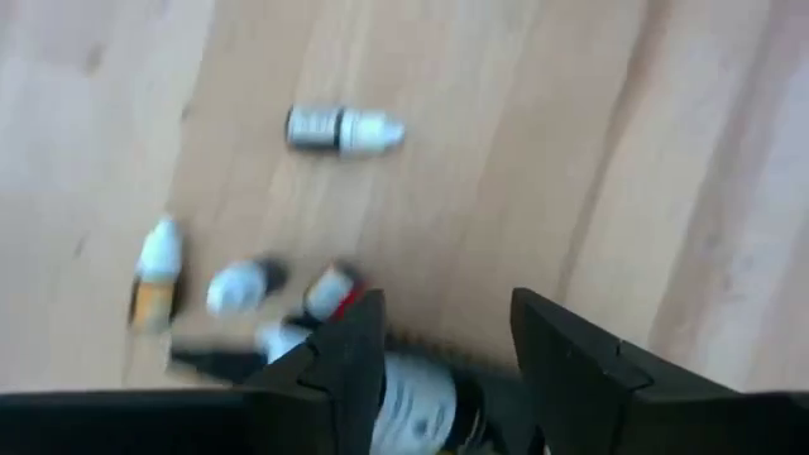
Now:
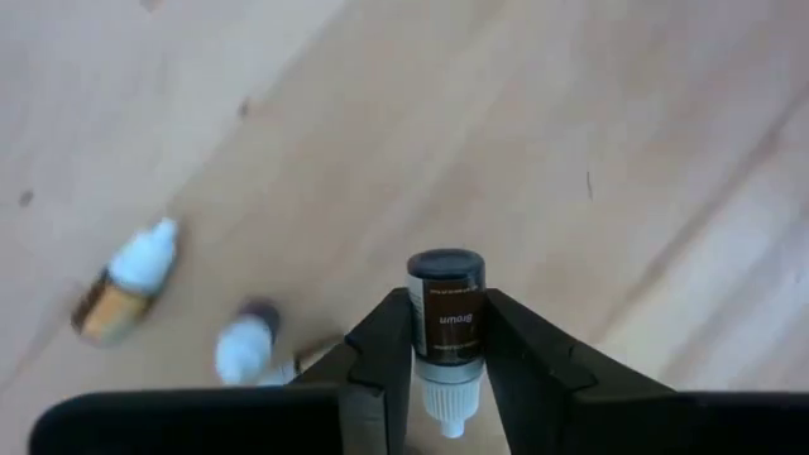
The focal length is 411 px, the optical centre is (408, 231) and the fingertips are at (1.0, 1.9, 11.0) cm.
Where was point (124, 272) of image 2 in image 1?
[146, 271]
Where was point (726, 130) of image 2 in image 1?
out of view
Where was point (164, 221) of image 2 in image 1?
[161, 223]
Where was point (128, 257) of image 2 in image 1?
[144, 258]
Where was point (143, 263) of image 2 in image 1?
[158, 258]
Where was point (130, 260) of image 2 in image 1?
[147, 260]
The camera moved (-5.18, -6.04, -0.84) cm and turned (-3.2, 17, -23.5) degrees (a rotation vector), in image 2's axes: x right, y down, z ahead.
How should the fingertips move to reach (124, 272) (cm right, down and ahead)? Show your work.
Match in image 1: (146, 271)
Lens distortion: small
Without the rotation = (146, 271) rotated by (3.2, -17, 23.5) degrees = (-58, 87)
Shift in y = 87 - 272 = -185 px
Pixels from centre = 87 - 231 = -144 px
Depth = (focal length * move down - pixels from centre * move ahead) / shift = (411 * (-6.04) - (-144) * (-0.84)) / (-185) = (-2482.44 - 120.96) / (-185) = -2603.4 / (-185) = 14.1 cm
Right of the camera: about -9.9 cm
Down from the camera: about 1.4 cm
Offset = (right, down, depth) - fingertips = (-9.9, 1.4, 14.1) - (1.0, 1.9, 11.0) = (-10.9, -0.5, 3.1) cm
Between the fingers? no
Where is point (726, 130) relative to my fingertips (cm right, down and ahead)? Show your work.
Match in image 1: out of view, so can't triangulate
Estimated depth: about 18.8 cm
Right of the camera: about 14.8 cm
Down from the camera: about -4.7 cm
Offset = (right, down, depth) - fingertips = (14.8, -4.7, 18.8) - (1.0, 1.9, 11.0) = (13.8, -6.6, 7.8) cm
Between the fingers? no
